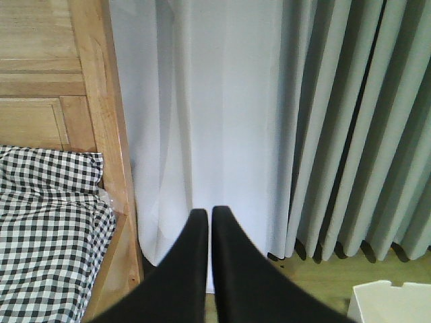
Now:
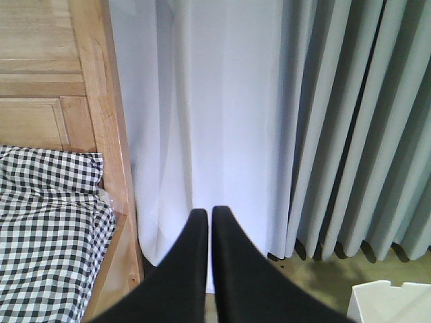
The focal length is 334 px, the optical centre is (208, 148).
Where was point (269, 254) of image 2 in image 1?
[269, 253]
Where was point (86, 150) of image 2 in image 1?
[86, 150]
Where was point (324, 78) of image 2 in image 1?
[325, 78]
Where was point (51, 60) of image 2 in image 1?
[51, 60]
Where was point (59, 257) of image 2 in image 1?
[59, 257]
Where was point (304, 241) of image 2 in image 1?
[304, 241]
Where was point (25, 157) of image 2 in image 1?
[25, 157]
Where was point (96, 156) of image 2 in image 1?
[96, 156]
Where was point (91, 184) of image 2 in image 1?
[91, 183]
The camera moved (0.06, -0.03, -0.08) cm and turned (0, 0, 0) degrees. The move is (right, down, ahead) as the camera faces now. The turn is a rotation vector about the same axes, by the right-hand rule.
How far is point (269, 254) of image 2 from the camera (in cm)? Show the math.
Same point in image 1: (269, 253)
Lens distortion: small
Without the rotation = (269, 253) rotated by (0, 0, 0) degrees = (269, 253)
Parallax in y = 253 - 254 = -1 px, too small to triangulate
Depth ~ 133.0 cm
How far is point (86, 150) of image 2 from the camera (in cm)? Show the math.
Same point in image 1: (86, 150)
Lens distortion: small
Without the rotation = (86, 150) rotated by (0, 0, 0) degrees = (86, 150)
Parallax in x = 86 - 86 = 0 px, too small to triangulate
Depth ~ 84.1 cm
